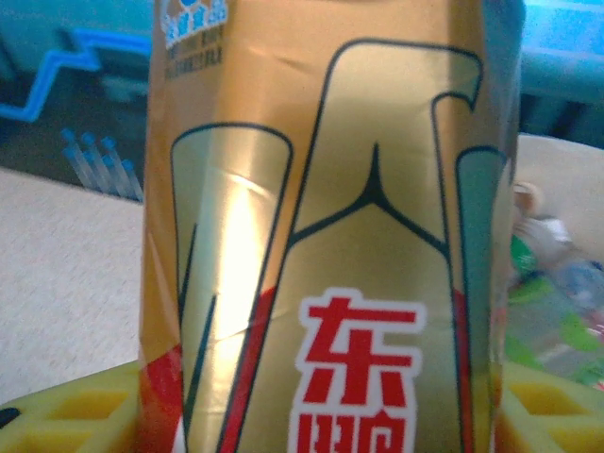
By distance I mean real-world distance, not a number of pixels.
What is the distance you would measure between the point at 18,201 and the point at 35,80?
0.251 m

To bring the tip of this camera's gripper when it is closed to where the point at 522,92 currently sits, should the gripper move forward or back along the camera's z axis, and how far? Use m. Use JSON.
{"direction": "forward", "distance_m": 0.249}

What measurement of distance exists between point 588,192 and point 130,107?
52.6cm

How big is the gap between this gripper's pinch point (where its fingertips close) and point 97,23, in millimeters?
480

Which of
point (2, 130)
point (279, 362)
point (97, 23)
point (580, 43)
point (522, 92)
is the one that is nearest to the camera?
point (279, 362)

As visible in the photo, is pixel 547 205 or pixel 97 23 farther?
pixel 97 23

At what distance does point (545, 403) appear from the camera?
0.069 metres

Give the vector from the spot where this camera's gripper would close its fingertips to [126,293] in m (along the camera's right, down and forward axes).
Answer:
(-0.260, 0.059, 0.445)

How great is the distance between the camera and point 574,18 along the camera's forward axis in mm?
291

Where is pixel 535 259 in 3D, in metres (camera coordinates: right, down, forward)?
(0.185, 0.023, 0.292)

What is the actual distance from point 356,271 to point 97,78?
0.541 meters

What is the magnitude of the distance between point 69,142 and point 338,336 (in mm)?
673

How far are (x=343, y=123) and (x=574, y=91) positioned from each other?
1.243 feet

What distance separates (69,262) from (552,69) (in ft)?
2.174

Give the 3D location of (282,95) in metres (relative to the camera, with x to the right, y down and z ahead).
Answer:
(-0.003, -0.020, 0.055)

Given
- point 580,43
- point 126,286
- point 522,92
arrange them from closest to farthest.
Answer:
1. point 580,43
2. point 522,92
3. point 126,286

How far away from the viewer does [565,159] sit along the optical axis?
0.301 m

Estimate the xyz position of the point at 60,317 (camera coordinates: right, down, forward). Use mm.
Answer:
(-341, 123, 514)

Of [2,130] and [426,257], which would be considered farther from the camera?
[2,130]

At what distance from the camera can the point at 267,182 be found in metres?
0.055

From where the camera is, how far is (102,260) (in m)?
0.574

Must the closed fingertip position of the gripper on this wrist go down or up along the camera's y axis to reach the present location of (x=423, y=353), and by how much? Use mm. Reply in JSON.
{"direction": "up", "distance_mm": 17}

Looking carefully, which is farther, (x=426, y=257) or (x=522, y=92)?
(x=522, y=92)

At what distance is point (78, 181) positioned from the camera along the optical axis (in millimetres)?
662

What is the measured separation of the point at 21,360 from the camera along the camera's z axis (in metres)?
0.476

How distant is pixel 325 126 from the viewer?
55 mm

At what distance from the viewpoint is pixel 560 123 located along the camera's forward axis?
1.157 ft
